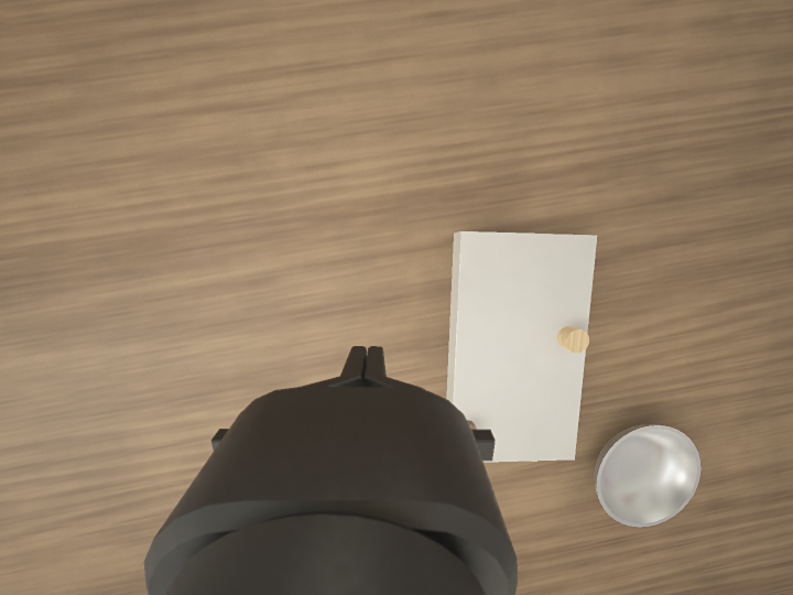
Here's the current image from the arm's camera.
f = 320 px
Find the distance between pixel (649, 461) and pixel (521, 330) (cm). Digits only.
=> 17
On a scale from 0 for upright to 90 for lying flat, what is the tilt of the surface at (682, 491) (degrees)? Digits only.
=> 26
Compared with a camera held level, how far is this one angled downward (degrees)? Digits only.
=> 81
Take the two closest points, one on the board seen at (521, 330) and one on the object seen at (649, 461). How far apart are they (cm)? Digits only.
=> 2
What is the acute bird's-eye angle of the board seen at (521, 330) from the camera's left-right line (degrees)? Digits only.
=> 89
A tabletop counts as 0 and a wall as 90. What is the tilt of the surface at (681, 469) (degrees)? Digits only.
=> 53
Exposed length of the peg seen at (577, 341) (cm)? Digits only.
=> 1
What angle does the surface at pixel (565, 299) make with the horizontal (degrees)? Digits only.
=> 0
